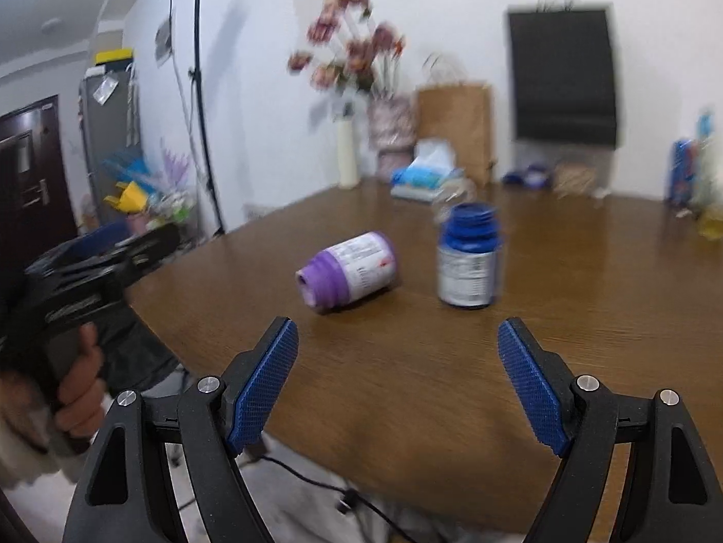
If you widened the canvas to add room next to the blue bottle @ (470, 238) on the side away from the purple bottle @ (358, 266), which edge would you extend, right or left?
Right.
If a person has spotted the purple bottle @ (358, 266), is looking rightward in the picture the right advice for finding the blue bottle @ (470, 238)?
Yes.
